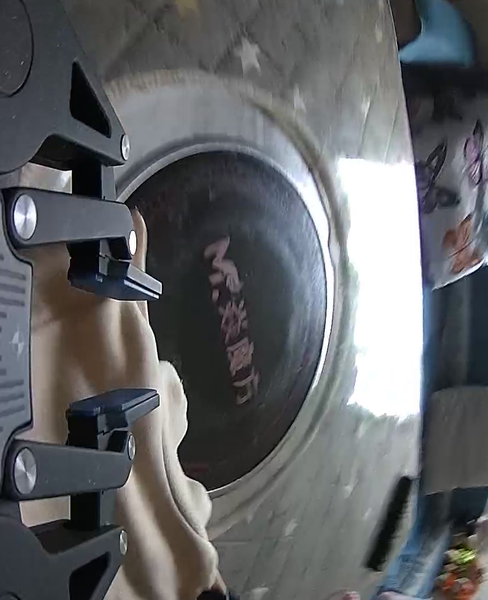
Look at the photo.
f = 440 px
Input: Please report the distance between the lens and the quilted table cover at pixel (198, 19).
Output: 0.224 m.
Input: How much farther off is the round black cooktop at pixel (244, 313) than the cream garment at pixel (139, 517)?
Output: 0.096 m.
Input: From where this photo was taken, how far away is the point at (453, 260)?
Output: 1.405 m.
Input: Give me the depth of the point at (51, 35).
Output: 0.061 m.
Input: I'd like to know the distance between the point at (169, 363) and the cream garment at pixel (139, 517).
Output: 0.086 m.
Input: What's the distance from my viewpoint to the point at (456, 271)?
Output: 1.442 m.
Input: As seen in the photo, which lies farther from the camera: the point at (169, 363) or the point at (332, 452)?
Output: The point at (332, 452).
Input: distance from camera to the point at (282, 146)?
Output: 0.298 m.
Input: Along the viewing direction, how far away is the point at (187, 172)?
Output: 0.240 m.
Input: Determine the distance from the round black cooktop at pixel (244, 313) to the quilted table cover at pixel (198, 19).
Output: 0.193 m.
